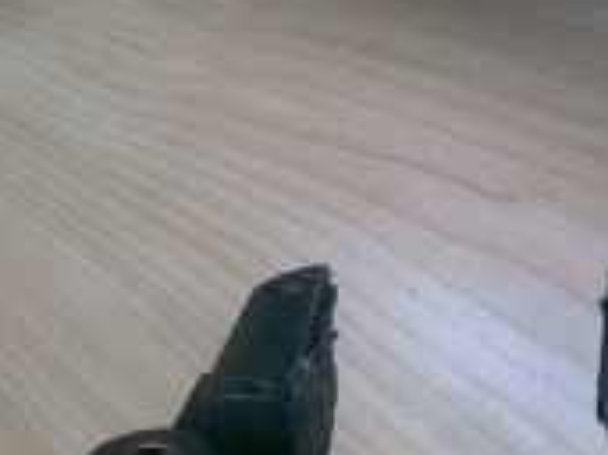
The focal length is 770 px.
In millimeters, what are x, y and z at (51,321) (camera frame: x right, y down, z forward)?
(-74, 29, 239)

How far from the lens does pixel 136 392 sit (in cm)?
20.6

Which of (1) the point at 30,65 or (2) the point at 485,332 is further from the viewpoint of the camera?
(1) the point at 30,65

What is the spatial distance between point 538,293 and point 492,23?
0.318 feet

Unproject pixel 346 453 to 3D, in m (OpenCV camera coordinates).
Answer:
(0.010, 0.050, 0.168)

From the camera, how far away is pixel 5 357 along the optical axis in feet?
0.78

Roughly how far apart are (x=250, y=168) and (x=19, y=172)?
102 millimetres

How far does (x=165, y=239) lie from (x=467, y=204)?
0.09 m

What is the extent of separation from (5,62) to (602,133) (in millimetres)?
261

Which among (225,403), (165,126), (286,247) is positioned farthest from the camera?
(165,126)

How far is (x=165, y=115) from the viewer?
27.6 cm

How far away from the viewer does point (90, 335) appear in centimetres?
22.7

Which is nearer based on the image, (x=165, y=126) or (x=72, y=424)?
(x=72, y=424)

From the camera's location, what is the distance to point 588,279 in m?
0.17

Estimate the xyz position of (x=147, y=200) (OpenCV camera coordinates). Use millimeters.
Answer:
(-48, -8, 252)

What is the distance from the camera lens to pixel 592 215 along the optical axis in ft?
0.57

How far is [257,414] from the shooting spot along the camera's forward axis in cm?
7.2

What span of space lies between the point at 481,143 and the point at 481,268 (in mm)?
40

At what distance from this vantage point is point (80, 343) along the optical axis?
228 mm

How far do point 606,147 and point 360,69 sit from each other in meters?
0.09

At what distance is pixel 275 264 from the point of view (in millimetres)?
211

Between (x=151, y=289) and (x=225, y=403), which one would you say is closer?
(x=225, y=403)

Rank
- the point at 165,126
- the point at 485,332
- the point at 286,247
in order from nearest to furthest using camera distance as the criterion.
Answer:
the point at 485,332 → the point at 286,247 → the point at 165,126
